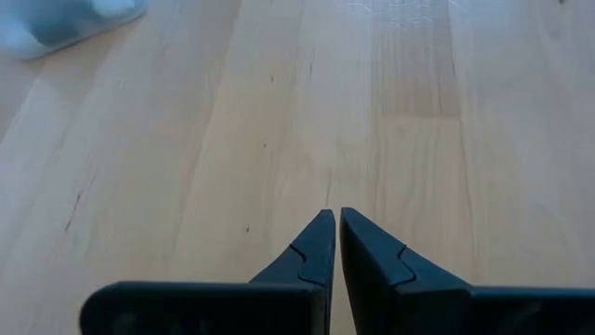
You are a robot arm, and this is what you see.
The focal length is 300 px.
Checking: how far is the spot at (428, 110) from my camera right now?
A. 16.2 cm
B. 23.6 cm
A.
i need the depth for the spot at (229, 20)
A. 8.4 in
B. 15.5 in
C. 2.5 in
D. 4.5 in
A.
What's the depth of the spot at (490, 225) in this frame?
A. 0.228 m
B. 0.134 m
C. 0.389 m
B.
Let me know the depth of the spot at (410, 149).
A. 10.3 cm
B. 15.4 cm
B.
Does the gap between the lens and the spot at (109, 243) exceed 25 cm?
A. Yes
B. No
B.
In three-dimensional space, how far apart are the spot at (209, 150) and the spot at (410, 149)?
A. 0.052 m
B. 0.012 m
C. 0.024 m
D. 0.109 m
D.
